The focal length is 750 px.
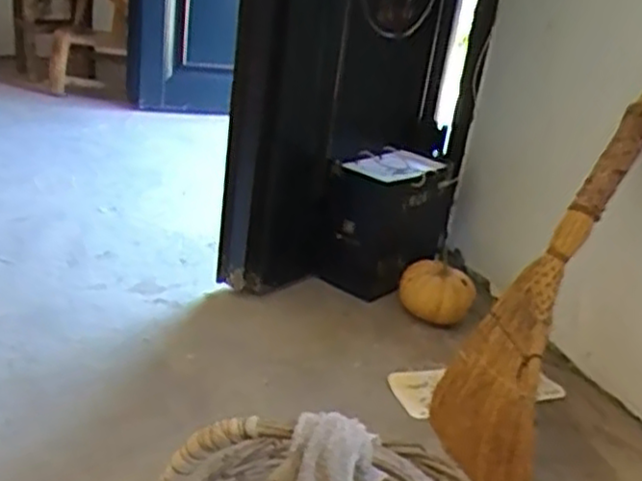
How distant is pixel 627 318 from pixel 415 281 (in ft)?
1.38

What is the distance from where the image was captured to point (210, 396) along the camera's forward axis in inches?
53.05

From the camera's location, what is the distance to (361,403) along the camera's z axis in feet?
4.62

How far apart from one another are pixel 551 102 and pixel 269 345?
2.971 feet

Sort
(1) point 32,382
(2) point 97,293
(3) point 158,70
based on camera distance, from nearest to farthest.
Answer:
(1) point 32,382, (2) point 97,293, (3) point 158,70

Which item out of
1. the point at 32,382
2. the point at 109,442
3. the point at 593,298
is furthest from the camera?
the point at 593,298

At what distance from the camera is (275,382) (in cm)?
141.5

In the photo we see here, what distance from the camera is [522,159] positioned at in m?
1.88

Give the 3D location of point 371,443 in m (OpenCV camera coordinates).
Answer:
(0.045, 0.183, 0.673)

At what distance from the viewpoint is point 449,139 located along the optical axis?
1938 mm

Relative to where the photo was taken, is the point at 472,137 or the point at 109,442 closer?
the point at 109,442

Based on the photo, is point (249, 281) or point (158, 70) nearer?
point (249, 281)

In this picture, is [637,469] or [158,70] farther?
[158,70]

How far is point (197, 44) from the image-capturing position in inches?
94.22

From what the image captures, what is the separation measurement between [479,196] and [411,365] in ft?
1.93

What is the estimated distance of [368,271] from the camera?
1.77 m

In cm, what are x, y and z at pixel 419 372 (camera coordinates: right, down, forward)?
(19.7, 26.7, 151.1)

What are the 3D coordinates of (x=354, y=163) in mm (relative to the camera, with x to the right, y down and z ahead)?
(74, -171, 1647)

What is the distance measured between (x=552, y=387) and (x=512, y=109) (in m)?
0.71

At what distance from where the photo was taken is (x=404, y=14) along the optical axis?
1.66 metres

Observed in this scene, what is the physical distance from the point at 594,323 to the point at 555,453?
0.33 metres

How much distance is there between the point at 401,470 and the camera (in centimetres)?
67.3

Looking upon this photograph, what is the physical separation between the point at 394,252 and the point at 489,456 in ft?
2.02
